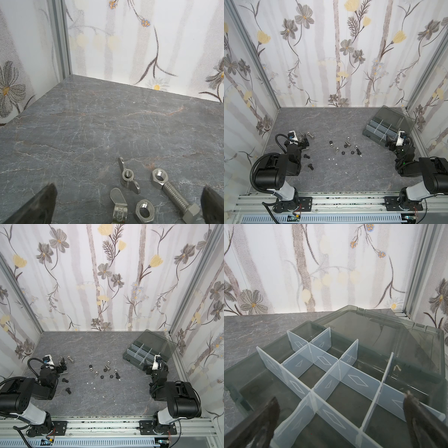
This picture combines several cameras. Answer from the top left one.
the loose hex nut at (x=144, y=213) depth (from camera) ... 18.0 cm
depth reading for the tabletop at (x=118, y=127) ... 30.8 cm
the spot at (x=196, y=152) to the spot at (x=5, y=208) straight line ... 29.8 cm
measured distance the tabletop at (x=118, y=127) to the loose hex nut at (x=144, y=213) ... 15.8 cm
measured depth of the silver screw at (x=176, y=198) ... 18.7 cm
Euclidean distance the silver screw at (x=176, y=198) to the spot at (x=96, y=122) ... 19.6 cm
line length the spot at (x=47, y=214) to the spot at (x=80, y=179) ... 13.4 cm
